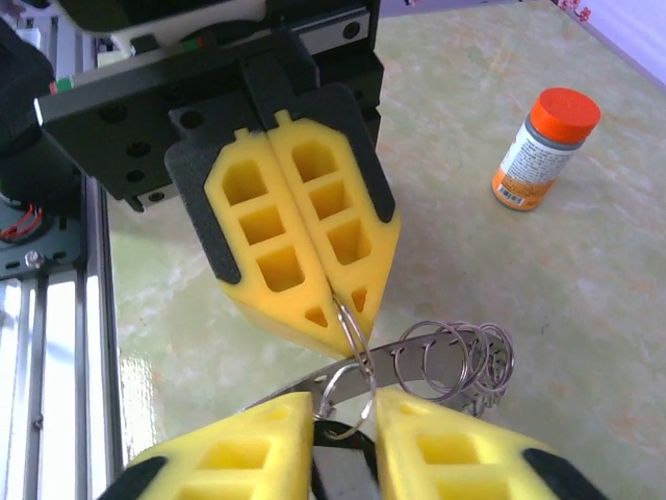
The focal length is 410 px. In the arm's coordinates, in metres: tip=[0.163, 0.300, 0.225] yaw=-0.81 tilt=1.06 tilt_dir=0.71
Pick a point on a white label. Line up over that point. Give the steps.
White label: pixel (531, 161)
Going straight down, the gripper lands at: (318, 493)
Gap right in the image ≈ 0.186 m
Gap up in the image ≈ 0.246 m
Image right, in the arm's axes = (cos(yaw), sin(yaw)) = (cos(-0.81), sin(-0.81)) = (0.689, -0.724)
Image up, in the arm's axes = (-sin(yaw), cos(yaw)) = (0.724, 0.689)
Move = gap right * image right + gap up * image up = 0.186 * (0.689, -0.724) + 0.246 * (0.724, 0.689) = (0.306, 0.035) m
Goal = tip + move = (0.163, 0.300) + (0.306, 0.035) = (0.469, 0.335) m
Length of the move = sqrt(0.306^2 + 0.035^2) = 0.308 m
Lined up already (within 0.02 m)? 0.308 >= 0.02, so no
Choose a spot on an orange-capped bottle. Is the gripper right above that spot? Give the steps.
Orange-capped bottle: pixel (563, 117)
Going straight down, the gripper lands at: (318, 493)
Gap right in the image ≈ 0.193 m
Gap up in the image ≈ 0.249 m
Image right, in the arm's axes = (cos(yaw), sin(yaw)) = (cos(-0.81), sin(-0.81)) = (0.689, -0.724)
Image up, in the arm's axes = (-sin(yaw), cos(yaw)) = (0.724, 0.689)
Move = gap right * image right + gap up * image up = 0.193 * (0.689, -0.724) + 0.249 * (0.724, 0.689) = (0.313, 0.032) m
Goal = tip + move = (0.163, 0.300) + (0.313, 0.032) = (0.476, 0.332) m
Length of the move = sqrt(0.313^2 + 0.032^2) = 0.315 m
Lined up (within 0.02 m)? 0.315 >= 0.02, so no
